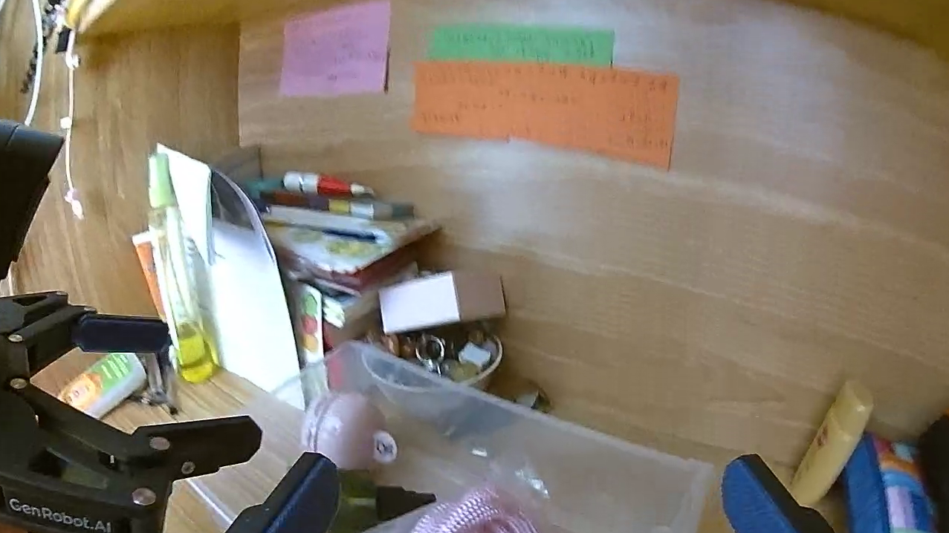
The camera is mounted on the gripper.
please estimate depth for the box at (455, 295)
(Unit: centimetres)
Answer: It's 31.3 centimetres away.
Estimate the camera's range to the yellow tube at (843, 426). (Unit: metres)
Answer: Approximately 0.257 metres.
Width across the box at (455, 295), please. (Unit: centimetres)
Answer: Roughly 3.5 centimetres.
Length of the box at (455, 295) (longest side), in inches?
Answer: 3.9 inches.
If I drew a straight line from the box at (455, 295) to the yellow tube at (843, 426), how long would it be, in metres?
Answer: Around 0.286 metres.
